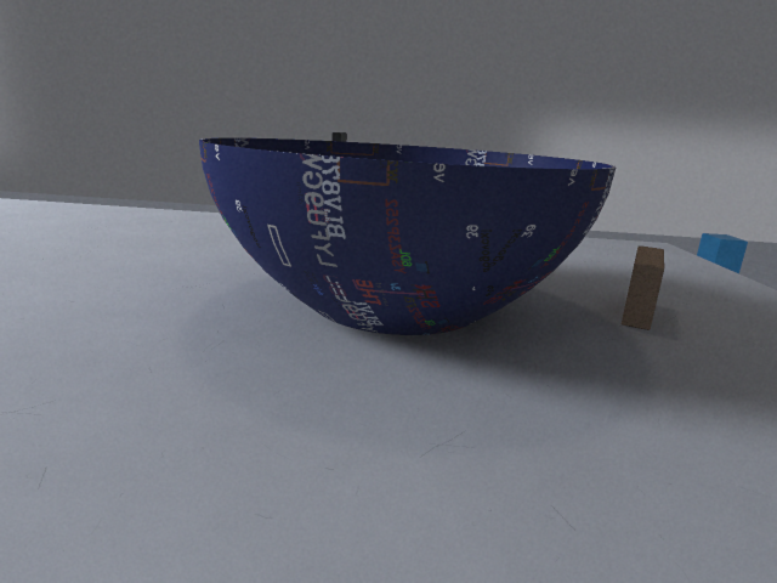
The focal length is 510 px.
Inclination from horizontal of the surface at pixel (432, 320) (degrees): 43
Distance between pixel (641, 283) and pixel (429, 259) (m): 0.173
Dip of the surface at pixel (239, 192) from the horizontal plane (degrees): 76
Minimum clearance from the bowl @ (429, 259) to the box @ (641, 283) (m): 0.042
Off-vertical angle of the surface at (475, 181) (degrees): 5
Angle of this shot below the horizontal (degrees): 18
